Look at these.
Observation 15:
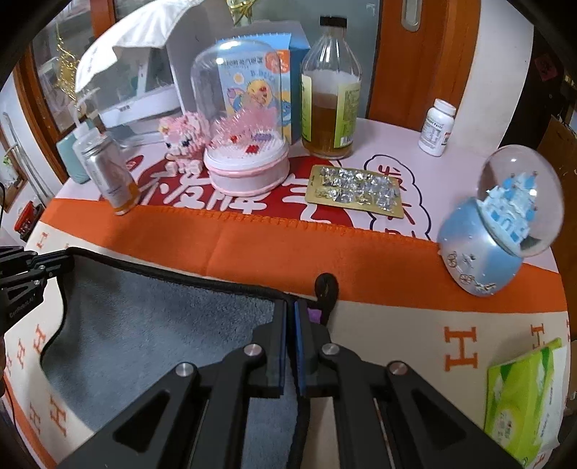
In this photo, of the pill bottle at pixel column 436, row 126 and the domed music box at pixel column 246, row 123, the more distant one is the pill bottle.
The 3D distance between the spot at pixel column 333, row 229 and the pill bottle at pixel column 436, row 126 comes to 27.3 cm.
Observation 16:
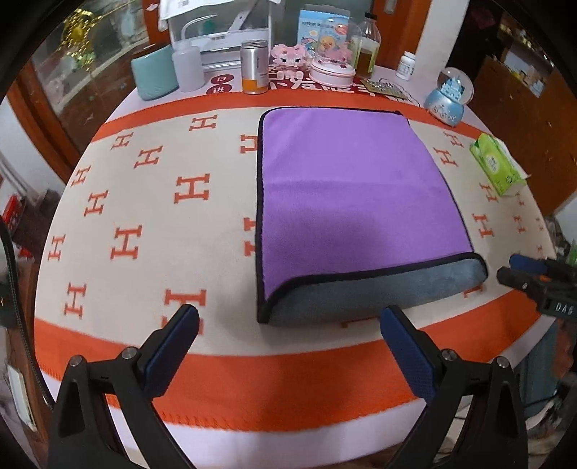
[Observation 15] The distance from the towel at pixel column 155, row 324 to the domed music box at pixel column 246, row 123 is 22.3 cm.
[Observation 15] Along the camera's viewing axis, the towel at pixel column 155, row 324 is 16.1 cm out.
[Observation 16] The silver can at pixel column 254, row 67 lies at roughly 30.6 cm from the camera.
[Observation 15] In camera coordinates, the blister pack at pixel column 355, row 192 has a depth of 24.5 cm.
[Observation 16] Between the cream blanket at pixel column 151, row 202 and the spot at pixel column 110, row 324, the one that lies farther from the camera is the cream blanket at pixel column 151, row 202.
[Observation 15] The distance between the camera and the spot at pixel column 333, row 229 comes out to 22.2 cm.
